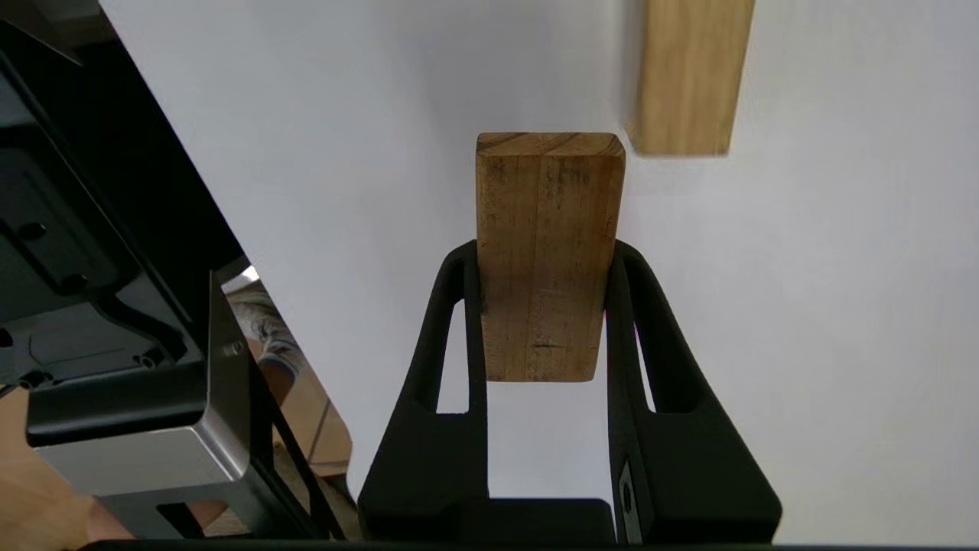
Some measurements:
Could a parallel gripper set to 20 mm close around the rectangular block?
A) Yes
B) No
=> B) No
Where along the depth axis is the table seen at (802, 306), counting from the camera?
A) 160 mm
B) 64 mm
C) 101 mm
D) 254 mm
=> D) 254 mm
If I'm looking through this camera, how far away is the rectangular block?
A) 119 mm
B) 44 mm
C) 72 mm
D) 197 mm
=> A) 119 mm
